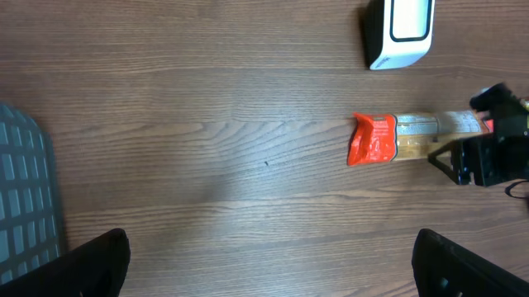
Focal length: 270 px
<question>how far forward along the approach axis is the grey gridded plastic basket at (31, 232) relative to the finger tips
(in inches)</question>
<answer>6</answer>
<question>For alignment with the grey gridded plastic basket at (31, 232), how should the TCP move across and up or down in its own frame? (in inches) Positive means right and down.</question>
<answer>(-10, 5)</answer>
